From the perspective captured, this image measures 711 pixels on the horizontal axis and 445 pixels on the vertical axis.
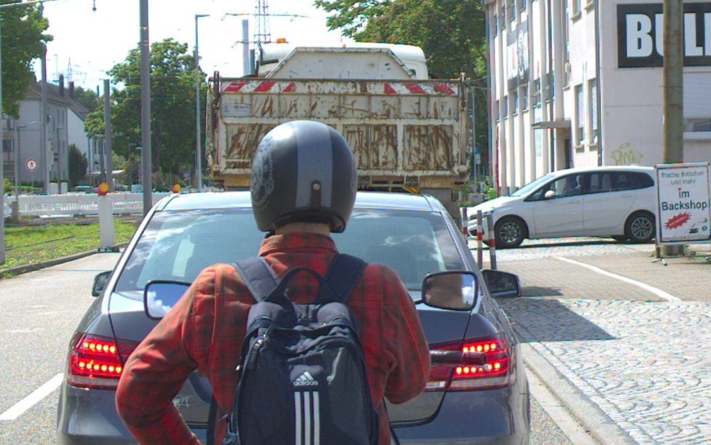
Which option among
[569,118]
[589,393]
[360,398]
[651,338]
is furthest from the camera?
[569,118]

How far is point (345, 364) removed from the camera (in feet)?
15.2

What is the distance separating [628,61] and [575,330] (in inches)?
1126

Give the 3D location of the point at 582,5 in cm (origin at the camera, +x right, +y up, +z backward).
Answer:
(600, 569, -5907)

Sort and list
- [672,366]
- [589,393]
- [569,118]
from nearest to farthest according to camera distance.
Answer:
1. [589,393]
2. [672,366]
3. [569,118]

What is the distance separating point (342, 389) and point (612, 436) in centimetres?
875

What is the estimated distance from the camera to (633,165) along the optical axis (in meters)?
46.6

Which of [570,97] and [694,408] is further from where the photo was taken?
[570,97]

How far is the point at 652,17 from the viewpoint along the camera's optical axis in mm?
49432

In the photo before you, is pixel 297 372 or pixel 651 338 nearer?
pixel 297 372

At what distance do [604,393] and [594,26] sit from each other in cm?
4061

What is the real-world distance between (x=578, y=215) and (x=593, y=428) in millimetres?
32502

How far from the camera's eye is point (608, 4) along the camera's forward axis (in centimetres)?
5161

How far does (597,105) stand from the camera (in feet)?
183

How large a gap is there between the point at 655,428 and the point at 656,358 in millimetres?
4755

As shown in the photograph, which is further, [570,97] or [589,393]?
[570,97]

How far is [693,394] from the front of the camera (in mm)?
15192

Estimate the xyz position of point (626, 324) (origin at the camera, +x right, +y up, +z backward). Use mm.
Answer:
(2680, -997, -22141)

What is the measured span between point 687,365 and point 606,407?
2732 mm

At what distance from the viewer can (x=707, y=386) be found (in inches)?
616

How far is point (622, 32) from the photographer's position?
162 ft

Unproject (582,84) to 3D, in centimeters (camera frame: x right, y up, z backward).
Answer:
(602, 362, -5929)

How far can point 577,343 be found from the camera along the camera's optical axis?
19.9 m
